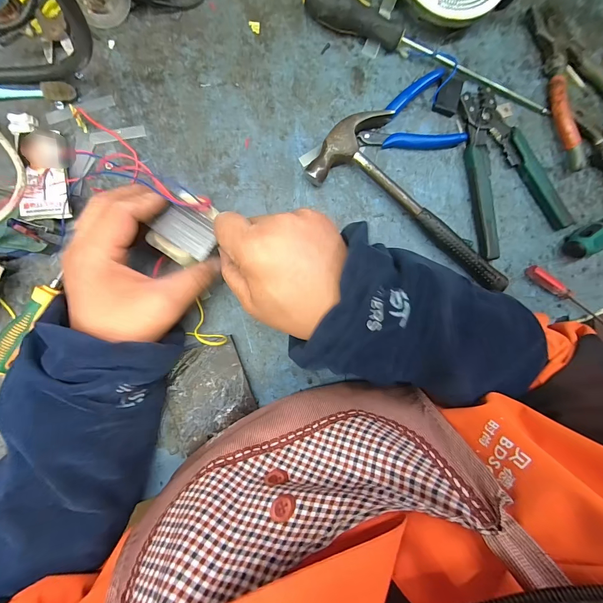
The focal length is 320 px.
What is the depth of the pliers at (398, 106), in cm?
34.3
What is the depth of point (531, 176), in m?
0.34
